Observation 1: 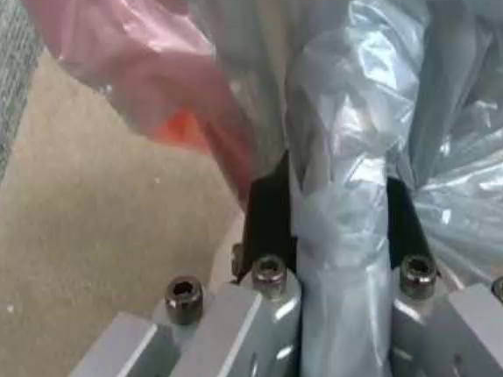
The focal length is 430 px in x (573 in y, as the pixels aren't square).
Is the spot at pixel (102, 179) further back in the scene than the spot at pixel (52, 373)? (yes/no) yes
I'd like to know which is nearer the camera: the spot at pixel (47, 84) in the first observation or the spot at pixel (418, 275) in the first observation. the spot at pixel (418, 275) in the first observation
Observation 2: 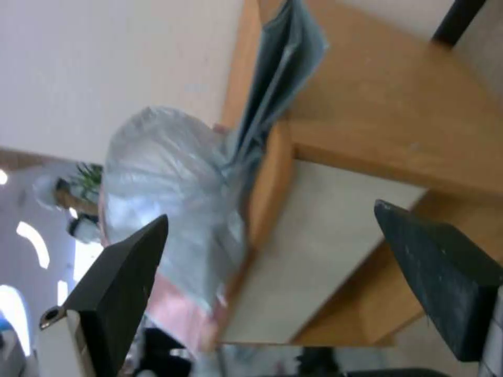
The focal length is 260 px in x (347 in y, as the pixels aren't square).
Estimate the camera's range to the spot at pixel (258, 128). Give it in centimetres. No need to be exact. approximately 23 centimeters
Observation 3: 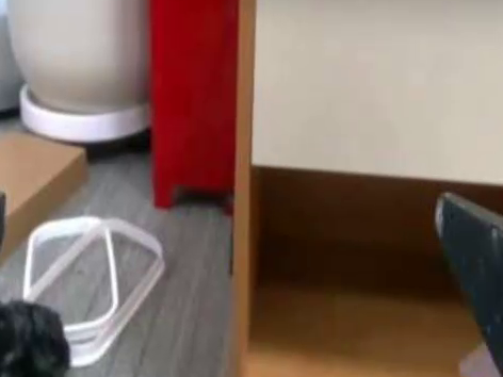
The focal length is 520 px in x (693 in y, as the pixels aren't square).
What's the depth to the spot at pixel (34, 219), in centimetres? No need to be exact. approximately 87 centimeters
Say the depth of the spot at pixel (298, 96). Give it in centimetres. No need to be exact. approximately 42 centimeters
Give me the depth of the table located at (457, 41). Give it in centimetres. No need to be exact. approximately 40 centimeters
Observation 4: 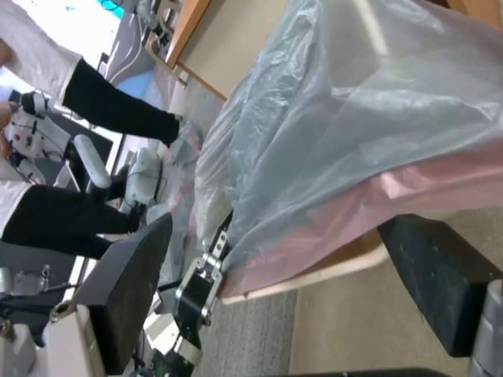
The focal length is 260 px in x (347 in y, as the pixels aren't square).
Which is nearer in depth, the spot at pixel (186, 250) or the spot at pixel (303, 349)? the spot at pixel (303, 349)
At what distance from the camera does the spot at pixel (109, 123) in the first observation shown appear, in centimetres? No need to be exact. approximately 43 centimeters
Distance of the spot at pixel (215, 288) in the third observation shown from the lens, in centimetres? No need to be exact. approximately 79 centimeters
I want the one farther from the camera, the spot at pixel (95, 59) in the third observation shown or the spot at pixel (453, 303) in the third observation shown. the spot at pixel (95, 59) in the third observation shown
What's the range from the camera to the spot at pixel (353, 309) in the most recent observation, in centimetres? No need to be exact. approximately 52 centimeters
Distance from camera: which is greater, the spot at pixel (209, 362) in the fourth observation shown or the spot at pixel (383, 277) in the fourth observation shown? the spot at pixel (209, 362) in the fourth observation shown
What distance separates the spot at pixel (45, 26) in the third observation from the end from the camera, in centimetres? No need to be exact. approximately 47 centimeters
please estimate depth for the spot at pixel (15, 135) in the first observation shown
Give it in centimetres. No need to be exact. approximately 42 centimeters
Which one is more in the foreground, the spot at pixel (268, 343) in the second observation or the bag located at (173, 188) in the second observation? the bag located at (173, 188) in the second observation
